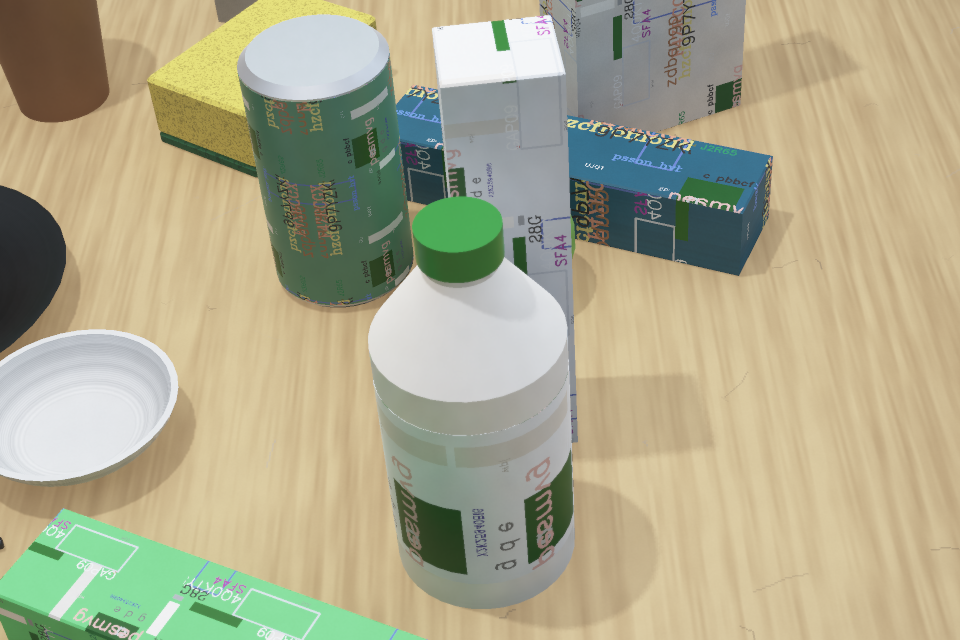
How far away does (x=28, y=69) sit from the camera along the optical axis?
0.841m

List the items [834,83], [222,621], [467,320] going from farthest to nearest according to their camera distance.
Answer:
1. [834,83]
2. [222,621]
3. [467,320]

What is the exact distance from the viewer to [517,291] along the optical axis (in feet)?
1.738

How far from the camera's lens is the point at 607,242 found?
0.752 m

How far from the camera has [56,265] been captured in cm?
74.0

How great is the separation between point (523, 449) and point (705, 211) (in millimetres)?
214

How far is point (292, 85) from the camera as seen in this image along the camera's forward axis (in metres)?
0.654

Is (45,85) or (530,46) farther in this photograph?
(45,85)

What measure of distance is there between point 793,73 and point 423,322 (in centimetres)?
40.6

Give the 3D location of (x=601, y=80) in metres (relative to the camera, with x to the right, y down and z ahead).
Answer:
(0.061, -0.120, 0.786)

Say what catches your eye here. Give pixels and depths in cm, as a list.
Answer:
- bowl (81,405): 68.9 cm
- can (328,158): 67.3 cm

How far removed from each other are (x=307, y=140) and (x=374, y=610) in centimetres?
20.2

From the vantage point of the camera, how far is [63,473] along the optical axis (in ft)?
2.157

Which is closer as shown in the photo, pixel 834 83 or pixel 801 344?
pixel 801 344

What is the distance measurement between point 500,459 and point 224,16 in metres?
0.480

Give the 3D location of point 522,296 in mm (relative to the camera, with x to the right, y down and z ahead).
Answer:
(14, -8, 531)

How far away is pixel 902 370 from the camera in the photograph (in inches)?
26.69

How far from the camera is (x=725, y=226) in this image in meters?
0.716
